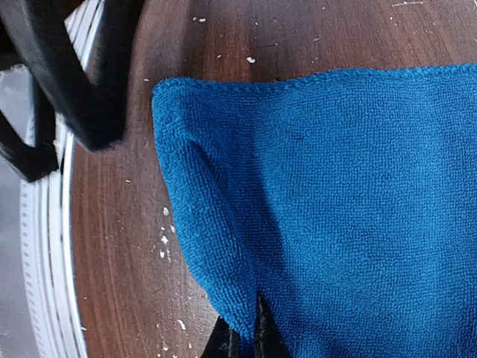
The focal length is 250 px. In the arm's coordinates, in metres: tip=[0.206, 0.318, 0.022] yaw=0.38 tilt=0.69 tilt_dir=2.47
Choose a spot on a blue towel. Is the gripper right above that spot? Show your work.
Blue towel: at (322, 189)
Where the gripper would land: (250, 309)
Error right in the image ≈ 0.031 m
Error up in the image ≈ 0.049 m
Image right, in the arm's axes = (cos(yaw), sin(yaw)) = (cos(0.38), sin(0.38)) = (0.929, 0.371)
Image up, in the arm's axes = (-sin(yaw), cos(yaw)) = (-0.371, 0.929)
Move = error right · image right + error up · image up = 0.031 · (0.929, 0.371) + 0.049 · (-0.371, 0.929) = (0.011, 0.057) m
Goal = tip + move = (0.206, 0.318) + (0.011, 0.057) = (0.217, 0.375) m
Length of the move = √(0.011² + 0.057²) = 0.058 m
Lined up (within 0.02 m)? 0.058 ≥ 0.02, so no
